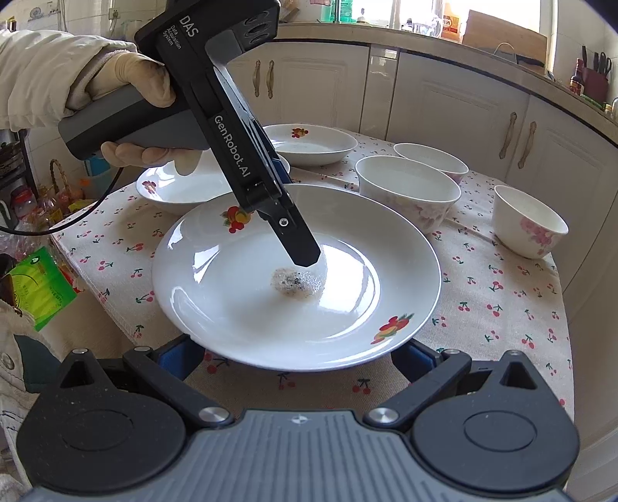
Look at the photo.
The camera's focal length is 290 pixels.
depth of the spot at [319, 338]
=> 0.147m, roughly.
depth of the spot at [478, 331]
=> 0.188m, roughly.
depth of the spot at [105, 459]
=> 0.036m, roughly.
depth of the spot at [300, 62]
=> 0.765m, roughly.
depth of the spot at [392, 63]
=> 0.637m, roughly.
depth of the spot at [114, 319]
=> 0.180m, roughly.
